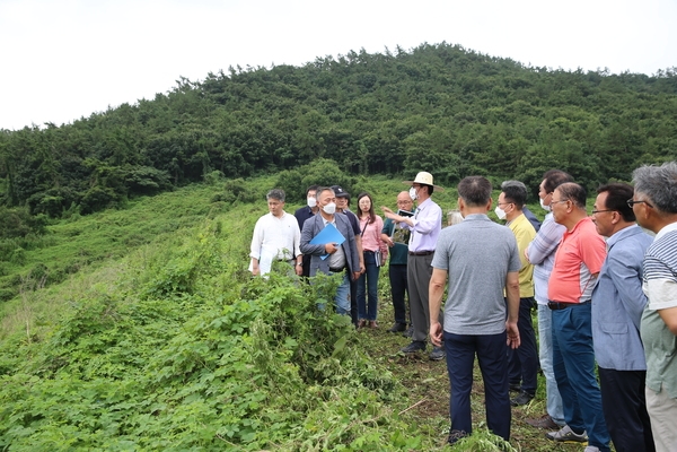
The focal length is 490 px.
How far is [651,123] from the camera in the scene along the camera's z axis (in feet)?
146

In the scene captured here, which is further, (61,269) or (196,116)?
(196,116)

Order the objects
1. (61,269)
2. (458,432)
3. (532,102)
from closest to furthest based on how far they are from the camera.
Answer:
(458,432)
(61,269)
(532,102)

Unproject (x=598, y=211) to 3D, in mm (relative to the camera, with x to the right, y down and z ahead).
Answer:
(1455, -79, 2725)

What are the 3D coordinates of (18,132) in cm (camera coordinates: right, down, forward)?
(-3302, -961, 5028)

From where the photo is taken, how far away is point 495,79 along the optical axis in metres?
74.6

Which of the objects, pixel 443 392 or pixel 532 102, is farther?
pixel 532 102

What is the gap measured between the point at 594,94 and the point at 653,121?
20.2m

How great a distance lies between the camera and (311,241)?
5191 millimetres

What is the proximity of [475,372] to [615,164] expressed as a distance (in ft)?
135

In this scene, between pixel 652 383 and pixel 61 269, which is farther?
pixel 61 269

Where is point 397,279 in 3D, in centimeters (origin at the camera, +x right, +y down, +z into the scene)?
(73, 66, 602)

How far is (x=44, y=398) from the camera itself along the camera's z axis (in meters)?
3.70

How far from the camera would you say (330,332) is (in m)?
4.27

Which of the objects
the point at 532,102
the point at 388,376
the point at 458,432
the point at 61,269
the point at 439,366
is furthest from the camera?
the point at 532,102

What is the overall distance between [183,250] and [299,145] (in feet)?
146

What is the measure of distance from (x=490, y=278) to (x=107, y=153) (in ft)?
168

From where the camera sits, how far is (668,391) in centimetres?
214

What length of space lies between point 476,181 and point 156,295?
519 cm

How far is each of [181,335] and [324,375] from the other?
157 centimetres

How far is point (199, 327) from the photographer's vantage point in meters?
4.25

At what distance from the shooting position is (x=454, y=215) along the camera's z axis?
525 cm

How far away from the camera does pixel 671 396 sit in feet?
6.98
